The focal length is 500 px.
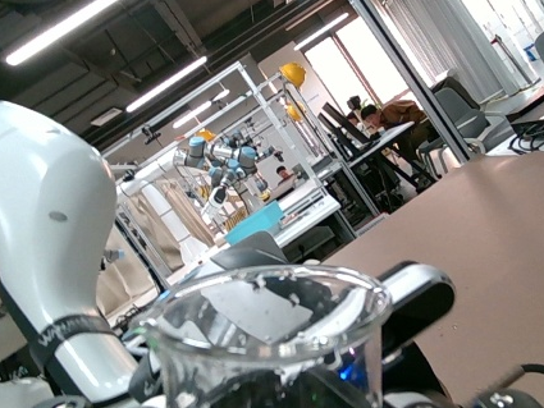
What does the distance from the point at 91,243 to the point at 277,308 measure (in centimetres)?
31.9

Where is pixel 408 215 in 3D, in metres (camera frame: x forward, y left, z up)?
(1.251, -0.353, -0.030)

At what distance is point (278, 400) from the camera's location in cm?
10.3

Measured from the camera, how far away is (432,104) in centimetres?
136.0

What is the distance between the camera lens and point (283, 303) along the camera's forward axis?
0.136 metres

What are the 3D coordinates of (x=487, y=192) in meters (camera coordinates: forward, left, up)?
(0.999, -0.452, 0.024)

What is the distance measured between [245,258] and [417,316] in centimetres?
9.9

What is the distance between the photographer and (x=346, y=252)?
1.323 metres

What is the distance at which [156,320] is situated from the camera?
120 millimetres

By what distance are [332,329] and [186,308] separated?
0.123 feet

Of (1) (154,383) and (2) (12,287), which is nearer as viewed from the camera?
(1) (154,383)

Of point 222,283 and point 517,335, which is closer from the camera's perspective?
point 222,283

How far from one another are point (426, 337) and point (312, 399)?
58.6 cm

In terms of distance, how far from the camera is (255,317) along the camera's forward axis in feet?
0.431

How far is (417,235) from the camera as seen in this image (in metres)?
1.047

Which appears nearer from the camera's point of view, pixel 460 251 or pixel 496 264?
pixel 496 264

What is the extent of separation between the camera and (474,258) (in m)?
0.757
